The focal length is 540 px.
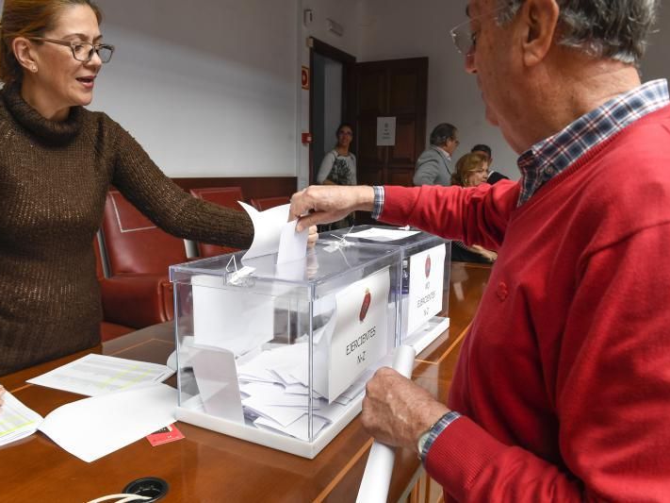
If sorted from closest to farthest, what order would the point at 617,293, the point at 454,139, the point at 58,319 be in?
the point at 617,293 → the point at 58,319 → the point at 454,139

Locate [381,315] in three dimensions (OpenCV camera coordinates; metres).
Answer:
(0.09, 0.12, 1.04)

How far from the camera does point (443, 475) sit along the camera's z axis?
58cm

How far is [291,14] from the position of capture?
5.02 meters

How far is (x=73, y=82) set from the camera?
4.14ft

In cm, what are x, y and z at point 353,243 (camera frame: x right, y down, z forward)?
(4, -2, 122)

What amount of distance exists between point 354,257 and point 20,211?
76cm

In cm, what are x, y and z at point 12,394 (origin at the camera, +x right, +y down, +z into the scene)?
(-61, 27, 103)

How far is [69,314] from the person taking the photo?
132 centimetres

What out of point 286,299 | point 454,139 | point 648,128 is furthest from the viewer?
point 454,139

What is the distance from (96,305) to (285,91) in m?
3.97

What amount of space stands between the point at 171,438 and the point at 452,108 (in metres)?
6.02

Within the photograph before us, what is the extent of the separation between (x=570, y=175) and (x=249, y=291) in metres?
0.50

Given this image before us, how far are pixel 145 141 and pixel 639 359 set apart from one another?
11.5 ft

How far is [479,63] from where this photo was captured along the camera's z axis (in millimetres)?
696

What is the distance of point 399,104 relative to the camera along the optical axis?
20.4 ft

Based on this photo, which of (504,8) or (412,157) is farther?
(412,157)

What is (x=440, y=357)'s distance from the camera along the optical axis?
4.10ft

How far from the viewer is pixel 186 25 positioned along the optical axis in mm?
3761

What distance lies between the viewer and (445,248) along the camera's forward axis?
143cm

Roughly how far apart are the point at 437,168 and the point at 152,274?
3.02 m

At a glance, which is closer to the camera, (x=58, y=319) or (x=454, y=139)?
(x=58, y=319)

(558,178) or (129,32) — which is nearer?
(558,178)
